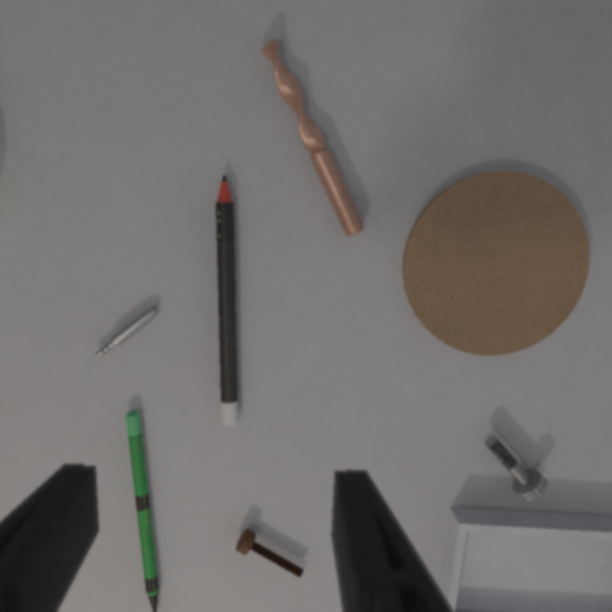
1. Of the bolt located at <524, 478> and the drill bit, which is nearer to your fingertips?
The drill bit
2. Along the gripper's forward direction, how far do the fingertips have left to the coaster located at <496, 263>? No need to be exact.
22 centimetres
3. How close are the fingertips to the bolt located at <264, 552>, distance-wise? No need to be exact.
26 centimetres
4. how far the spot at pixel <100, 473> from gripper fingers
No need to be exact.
26 centimetres
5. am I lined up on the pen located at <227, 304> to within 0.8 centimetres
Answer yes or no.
No
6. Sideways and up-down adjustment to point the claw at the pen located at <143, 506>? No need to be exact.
7 centimetres left and 13 centimetres down
